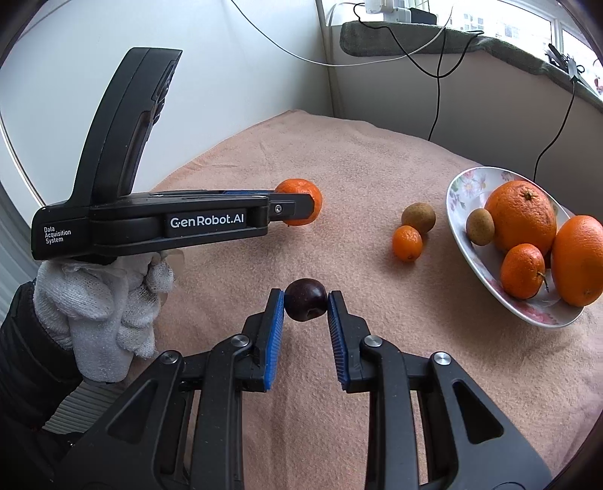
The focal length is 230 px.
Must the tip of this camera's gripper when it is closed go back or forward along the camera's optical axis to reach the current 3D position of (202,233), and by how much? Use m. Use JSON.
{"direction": "back", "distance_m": 0.040}

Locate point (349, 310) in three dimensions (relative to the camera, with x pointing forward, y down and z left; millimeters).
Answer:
(150, 49, -32)

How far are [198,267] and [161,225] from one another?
12.8cm

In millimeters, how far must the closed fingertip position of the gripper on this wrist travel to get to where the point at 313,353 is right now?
37

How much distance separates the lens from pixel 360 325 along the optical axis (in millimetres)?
90

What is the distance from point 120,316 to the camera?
9.7 centimetres

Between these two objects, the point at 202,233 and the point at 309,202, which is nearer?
the point at 202,233

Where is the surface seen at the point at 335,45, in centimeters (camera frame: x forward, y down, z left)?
(39.1, -43.7, -7.3)

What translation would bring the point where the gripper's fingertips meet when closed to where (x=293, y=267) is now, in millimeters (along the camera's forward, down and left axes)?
(52, -13, 9)

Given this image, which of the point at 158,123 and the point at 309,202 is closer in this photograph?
the point at 309,202

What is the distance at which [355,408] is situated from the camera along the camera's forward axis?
0.105 metres

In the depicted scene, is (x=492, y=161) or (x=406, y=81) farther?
(x=406, y=81)

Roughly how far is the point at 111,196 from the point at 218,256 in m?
0.133

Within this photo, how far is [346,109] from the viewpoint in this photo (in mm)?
507

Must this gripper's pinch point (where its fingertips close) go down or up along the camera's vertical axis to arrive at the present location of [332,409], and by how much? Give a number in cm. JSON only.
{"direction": "down", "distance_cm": 6.4}

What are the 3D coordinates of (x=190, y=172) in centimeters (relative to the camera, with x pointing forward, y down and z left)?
(32.5, -10.2, 17.7)

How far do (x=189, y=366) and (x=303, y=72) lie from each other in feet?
1.761

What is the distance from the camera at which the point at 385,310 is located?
0.145 m

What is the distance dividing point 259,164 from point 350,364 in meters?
0.289

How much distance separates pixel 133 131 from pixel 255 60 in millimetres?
372

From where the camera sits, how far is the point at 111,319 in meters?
0.092

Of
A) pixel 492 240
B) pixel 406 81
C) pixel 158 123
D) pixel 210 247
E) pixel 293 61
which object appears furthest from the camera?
pixel 293 61

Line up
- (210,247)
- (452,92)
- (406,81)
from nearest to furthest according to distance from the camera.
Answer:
(210,247) < (452,92) < (406,81)

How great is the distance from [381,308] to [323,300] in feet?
0.171

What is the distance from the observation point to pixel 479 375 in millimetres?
96

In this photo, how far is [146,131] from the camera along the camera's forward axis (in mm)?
90

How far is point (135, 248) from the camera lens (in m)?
0.071
